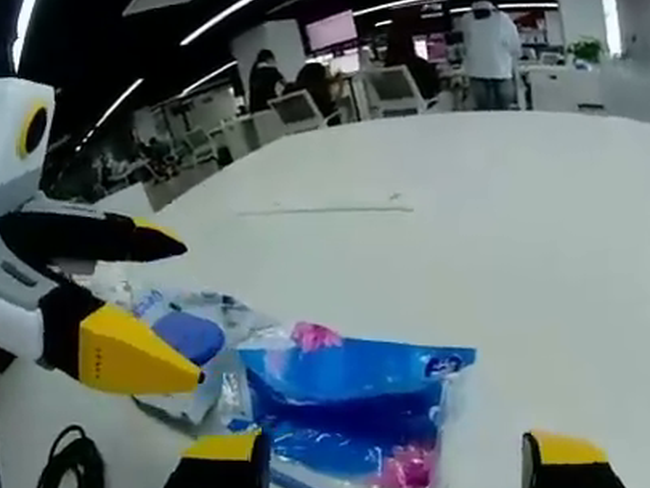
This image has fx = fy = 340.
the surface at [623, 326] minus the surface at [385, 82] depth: -232.8 centimetres
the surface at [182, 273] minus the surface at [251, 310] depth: 14.5 centimetres
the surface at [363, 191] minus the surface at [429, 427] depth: 33.0 centimetres
